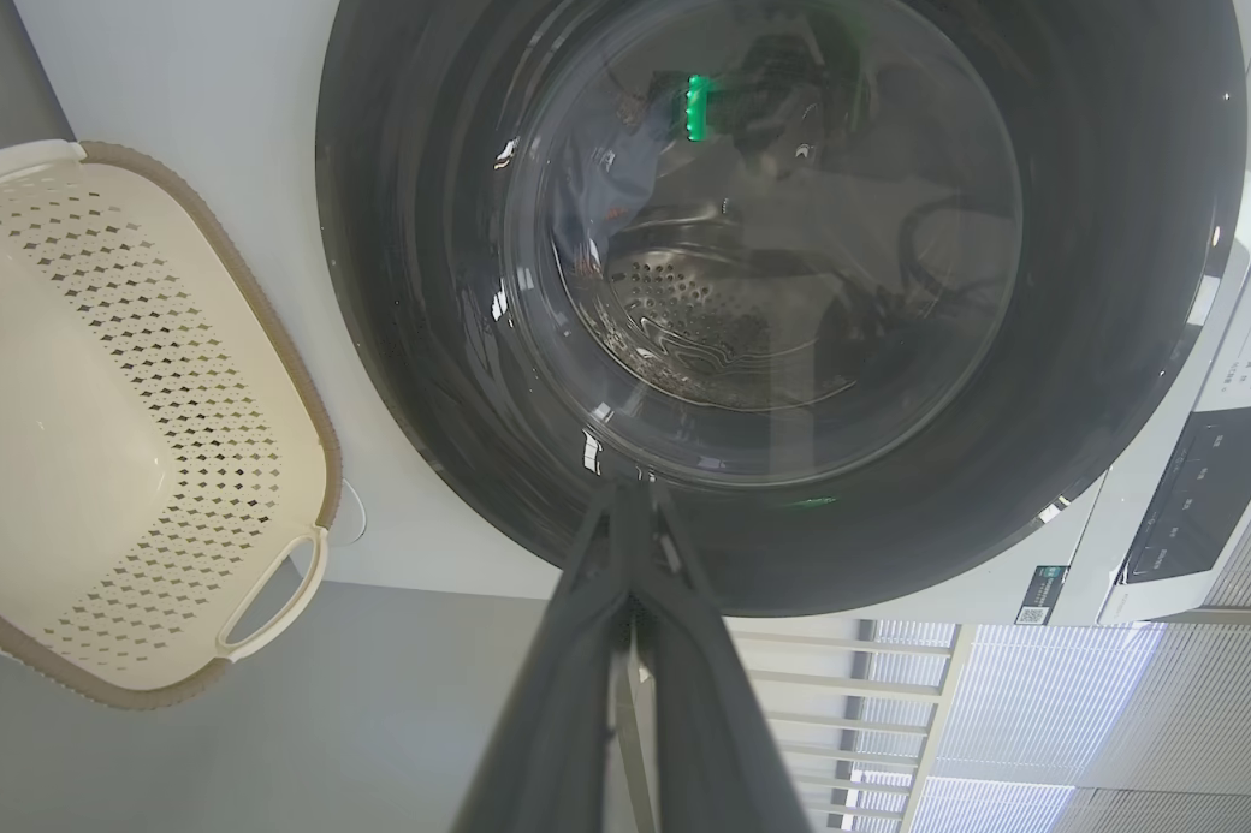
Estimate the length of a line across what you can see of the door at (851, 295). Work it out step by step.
Real span ≈ 44.1 cm
Edge pixels: (338, 295), (1191, 295)
Span in pixels = 1191 − 338 = 853 px
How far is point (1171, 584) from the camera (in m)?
0.41
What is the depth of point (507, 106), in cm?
30.4
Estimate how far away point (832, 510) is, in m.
0.38
